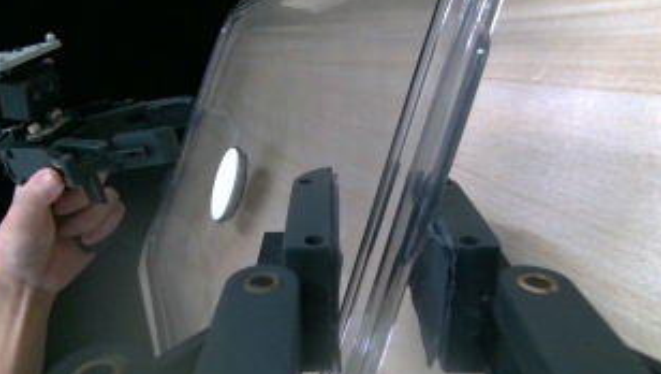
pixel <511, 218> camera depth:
10.5 cm
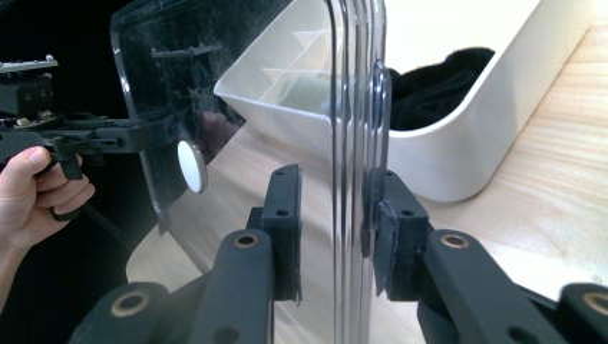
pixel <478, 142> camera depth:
16.1 cm
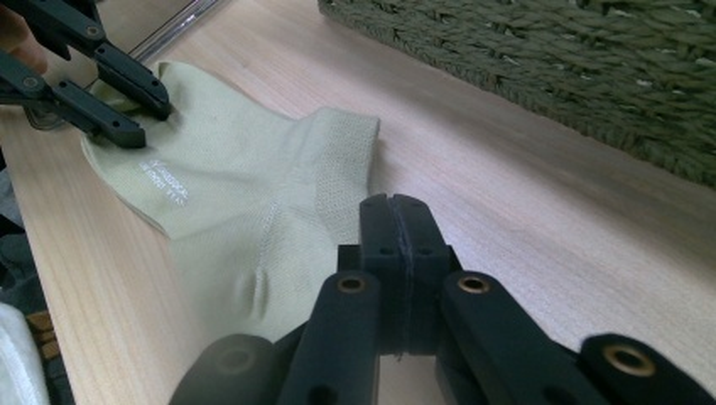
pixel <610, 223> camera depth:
11.4 cm
